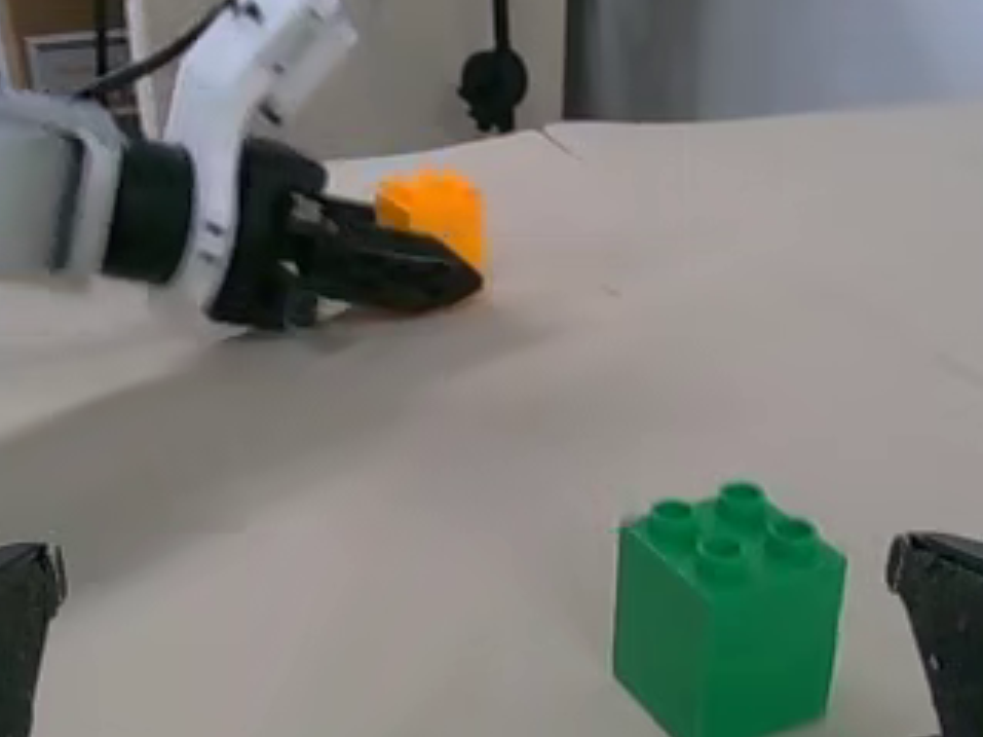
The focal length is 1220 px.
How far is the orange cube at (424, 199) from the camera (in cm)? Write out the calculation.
Actual size ≈ 4.4 cm
Endpoints: (384, 179), (485, 231)
Size in the image = √((485 − 384)² + (231 − 179)²) = 114 px
Depth = focal length × actual size / size in the image = 1220 × 4.4 / 114 = 47.1 cm
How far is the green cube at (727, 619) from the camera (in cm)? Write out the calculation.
Actual size ≈ 4.3 cm
Endpoints: (613, 614), (835, 625)
Size in the image = √((835 − 613)² + (625 − 614)²) = 222 px
Depth = focal length × actual size / size in the image = 1220 × 4.3 / 222 = 23.6 cm
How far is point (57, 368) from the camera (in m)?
0.42
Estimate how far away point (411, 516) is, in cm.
32.3
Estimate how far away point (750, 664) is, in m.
0.23
